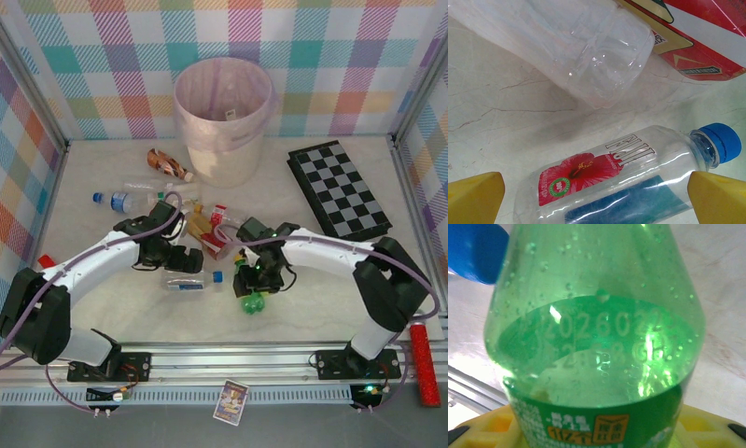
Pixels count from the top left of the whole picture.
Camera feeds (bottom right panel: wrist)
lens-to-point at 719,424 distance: 2.5 inches
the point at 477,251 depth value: 3.1 inches
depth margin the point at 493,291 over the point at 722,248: 2.4 inches
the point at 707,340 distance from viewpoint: 3.9 inches
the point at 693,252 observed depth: 3.2 inches
